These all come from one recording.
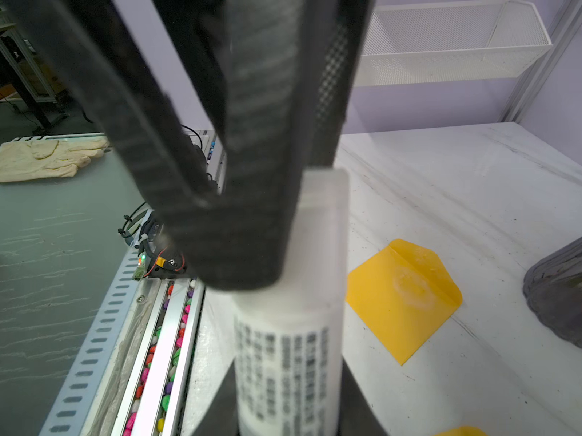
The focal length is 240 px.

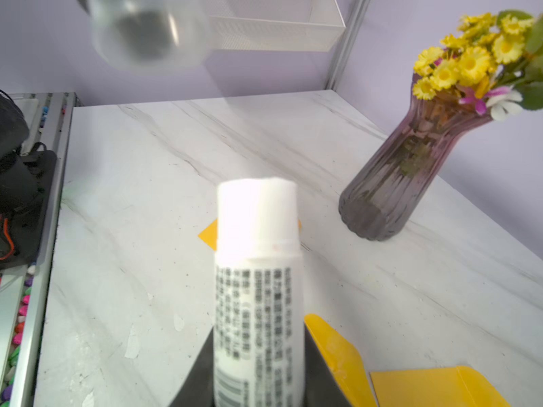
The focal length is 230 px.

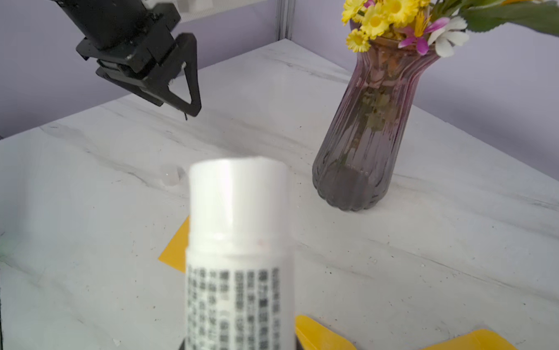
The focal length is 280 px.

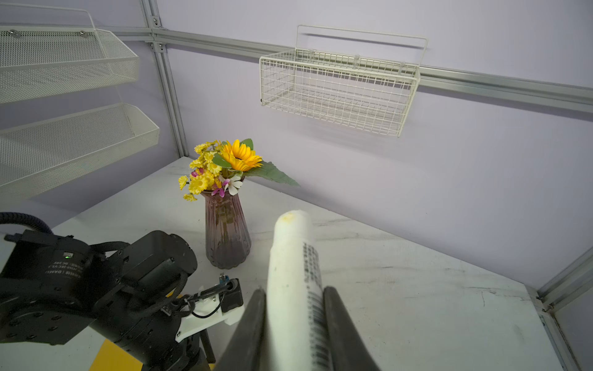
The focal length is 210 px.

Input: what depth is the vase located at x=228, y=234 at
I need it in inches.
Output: About 17.2 inches.
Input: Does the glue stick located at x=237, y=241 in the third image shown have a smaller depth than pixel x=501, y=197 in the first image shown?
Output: Yes.
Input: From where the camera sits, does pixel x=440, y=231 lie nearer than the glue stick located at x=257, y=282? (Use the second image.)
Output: No.
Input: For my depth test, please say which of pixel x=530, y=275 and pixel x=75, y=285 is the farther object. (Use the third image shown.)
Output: Pixel x=530, y=275.
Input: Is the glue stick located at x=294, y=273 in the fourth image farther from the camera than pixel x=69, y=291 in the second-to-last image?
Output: No.
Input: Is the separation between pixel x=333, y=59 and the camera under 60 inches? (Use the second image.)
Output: Yes.
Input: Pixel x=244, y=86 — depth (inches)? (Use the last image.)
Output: About 24.3 inches.
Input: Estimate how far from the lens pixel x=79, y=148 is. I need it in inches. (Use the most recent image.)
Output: About 21.5 inches.
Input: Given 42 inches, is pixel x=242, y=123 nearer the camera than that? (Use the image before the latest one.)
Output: Yes.
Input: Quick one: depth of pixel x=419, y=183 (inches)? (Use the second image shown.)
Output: About 12.3 inches.
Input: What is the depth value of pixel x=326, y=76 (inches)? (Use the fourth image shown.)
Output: About 18.9 inches.
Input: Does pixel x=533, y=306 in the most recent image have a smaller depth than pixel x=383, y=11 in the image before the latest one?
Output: No.
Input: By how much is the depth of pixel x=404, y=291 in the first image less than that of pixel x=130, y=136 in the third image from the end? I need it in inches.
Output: 4.2 inches.
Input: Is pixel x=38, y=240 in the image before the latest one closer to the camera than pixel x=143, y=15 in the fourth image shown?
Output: Yes.
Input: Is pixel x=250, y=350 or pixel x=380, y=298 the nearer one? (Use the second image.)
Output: Pixel x=250, y=350.
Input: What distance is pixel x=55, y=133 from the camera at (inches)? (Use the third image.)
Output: About 18.3 inches.
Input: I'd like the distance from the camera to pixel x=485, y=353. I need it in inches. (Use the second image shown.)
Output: About 11.9 inches.
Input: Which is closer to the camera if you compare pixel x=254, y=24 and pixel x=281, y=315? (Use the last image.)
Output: Pixel x=281, y=315.
